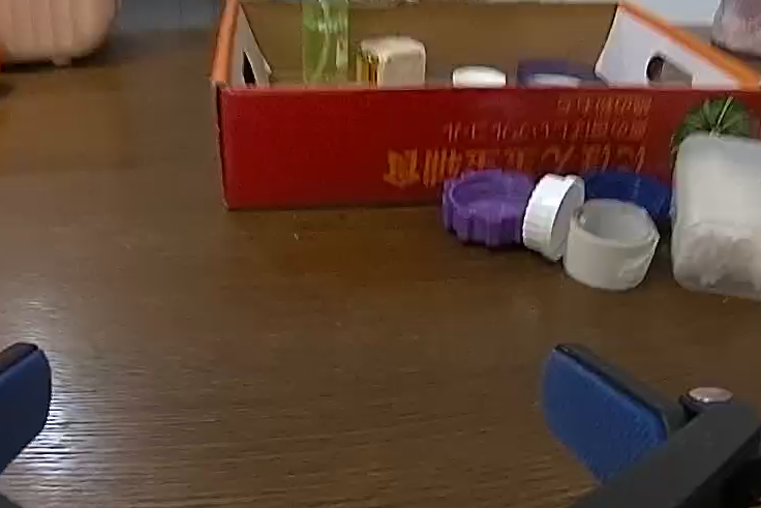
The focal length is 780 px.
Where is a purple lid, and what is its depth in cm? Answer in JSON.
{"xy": [484, 208], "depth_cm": 38.2}
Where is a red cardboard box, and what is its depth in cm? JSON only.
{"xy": [329, 143], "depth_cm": 40.3}
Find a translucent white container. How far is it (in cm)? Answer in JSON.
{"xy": [736, 236], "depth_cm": 31.9}
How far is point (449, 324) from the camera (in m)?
0.323
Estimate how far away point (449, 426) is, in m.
0.265
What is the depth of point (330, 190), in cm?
41.7
